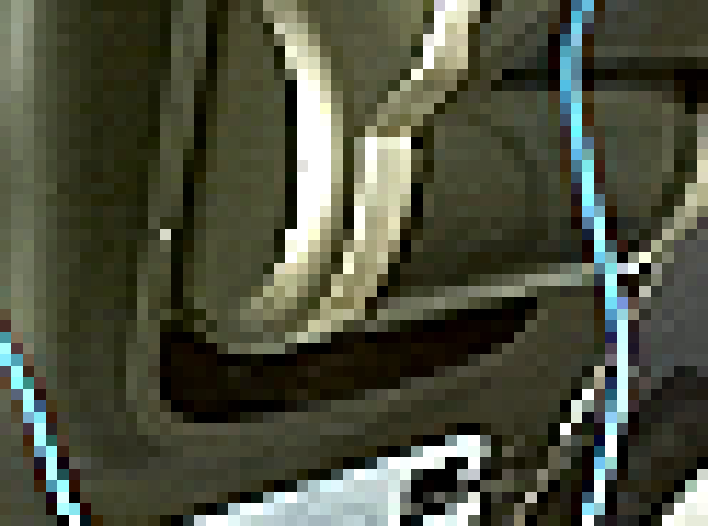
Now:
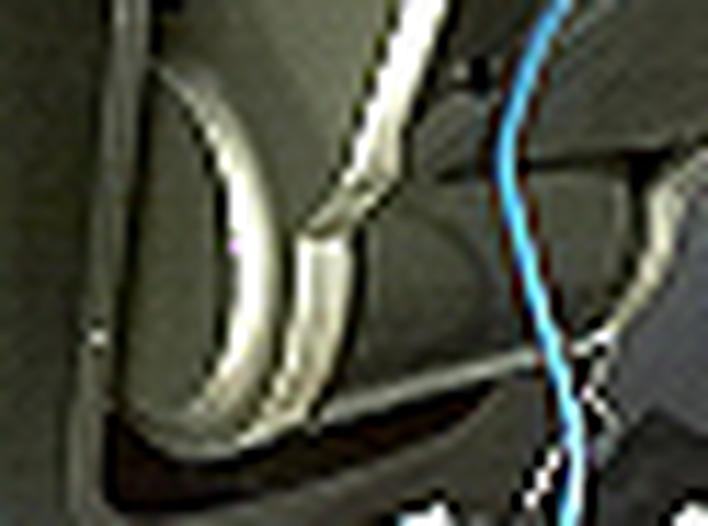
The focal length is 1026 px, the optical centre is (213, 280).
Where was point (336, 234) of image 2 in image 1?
[402, 131]
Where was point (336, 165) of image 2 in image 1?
[405, 60]
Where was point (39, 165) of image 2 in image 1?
[110, 63]
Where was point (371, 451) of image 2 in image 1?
[414, 370]
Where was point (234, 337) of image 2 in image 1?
[293, 235]
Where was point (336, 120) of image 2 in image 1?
[407, 11]
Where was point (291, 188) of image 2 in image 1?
[359, 79]
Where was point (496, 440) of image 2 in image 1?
[532, 370]
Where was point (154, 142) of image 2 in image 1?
[223, 37]
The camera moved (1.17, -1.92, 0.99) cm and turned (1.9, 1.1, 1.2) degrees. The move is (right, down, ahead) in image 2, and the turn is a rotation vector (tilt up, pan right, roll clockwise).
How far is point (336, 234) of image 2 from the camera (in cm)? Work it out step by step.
In image 1: (402, 131)
Lens distortion: small
With the camera's turn undone = (402, 131) rotated by (-1.9, -1.1, -1.2) degrees = (378, 162)
Shift in y = 162 - 234 = -72 px
Pixels from centre = 162 - 280 = -118 px
Depth = (focal length × move down - pixels from centre × move ahead) / shift = (1026 × (-1.92) - (-118) × 0.99) / (-72) = (-1969.92 - (-116.82)) / (-72) = -1853.1 / (-72) = 25.7 cm
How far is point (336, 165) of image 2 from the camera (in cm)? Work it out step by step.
In image 1: (405, 60)
Lens distortion: small
With the camera's turn undone = (405, 60) rotated by (-1.9, -1.1, -1.2) degrees = (379, 92)
Shift in y = 92 - 165 = -73 px
Pixels from centre = 92 - 280 = -188 px
Depth = (focal length × move down - pixels from centre × move ahead) / shift = (1026 × (-1.92) - (-188) × 0.99) / (-73) = (-1969.92 - (-186.12)) / (-73) = -1783.8 / (-73) = 24.4 cm
